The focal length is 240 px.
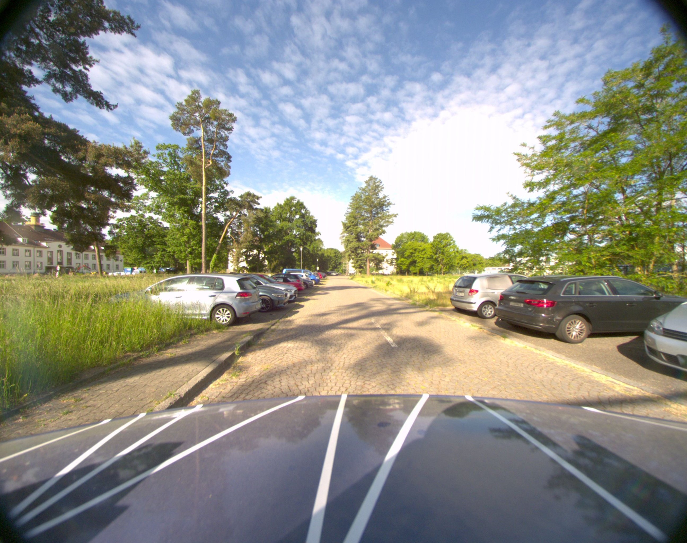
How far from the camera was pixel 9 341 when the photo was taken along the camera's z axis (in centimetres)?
308

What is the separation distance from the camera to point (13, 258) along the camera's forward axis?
71581mm

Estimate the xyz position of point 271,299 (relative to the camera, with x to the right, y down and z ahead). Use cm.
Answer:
(-285, 97, 930)

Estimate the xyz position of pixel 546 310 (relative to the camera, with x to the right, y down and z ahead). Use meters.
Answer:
(4.34, 0.78, 5.19)

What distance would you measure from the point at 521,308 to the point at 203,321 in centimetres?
802

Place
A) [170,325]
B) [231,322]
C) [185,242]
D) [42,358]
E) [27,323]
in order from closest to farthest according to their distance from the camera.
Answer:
[42,358]
[27,323]
[170,325]
[231,322]
[185,242]

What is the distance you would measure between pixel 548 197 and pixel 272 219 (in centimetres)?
6462

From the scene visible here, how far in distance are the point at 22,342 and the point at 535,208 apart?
15592 millimetres

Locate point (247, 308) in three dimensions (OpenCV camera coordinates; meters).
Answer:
(-2.78, 0.98, 6.92)

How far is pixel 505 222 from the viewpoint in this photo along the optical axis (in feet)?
37.7

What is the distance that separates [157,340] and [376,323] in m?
5.64

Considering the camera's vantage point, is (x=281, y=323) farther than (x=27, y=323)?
Yes

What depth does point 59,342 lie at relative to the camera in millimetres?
3386

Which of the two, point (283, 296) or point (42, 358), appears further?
point (283, 296)

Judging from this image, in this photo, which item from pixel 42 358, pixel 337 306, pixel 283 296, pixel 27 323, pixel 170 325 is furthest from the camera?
pixel 337 306

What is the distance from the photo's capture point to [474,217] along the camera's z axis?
11405 mm

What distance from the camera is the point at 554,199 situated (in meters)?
10.3

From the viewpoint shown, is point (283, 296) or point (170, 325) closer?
point (170, 325)

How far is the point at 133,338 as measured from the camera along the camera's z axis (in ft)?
14.3

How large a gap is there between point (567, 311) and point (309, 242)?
251 feet

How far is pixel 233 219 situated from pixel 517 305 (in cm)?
5531

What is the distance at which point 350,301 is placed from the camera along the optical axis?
13.2 m

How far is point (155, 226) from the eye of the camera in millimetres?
64823
